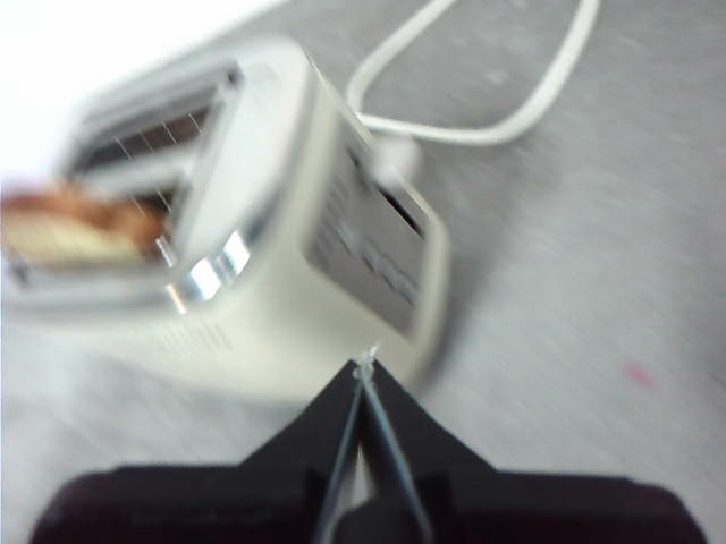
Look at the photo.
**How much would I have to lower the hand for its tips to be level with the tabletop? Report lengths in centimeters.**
19.0 centimeters.

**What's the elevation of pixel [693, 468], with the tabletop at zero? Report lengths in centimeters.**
0.0 centimeters.

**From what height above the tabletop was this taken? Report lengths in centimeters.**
30.0 centimeters.

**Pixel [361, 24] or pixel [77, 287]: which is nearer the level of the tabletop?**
Pixel [361, 24].

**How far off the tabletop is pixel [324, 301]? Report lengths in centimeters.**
12.6 centimeters.

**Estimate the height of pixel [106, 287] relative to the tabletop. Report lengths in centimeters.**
18.4 centimeters.

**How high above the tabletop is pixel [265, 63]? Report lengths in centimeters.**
17.9 centimeters.

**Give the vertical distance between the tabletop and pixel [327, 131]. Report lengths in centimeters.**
16.0 centimeters.

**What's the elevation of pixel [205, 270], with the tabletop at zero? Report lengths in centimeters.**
17.8 centimeters.

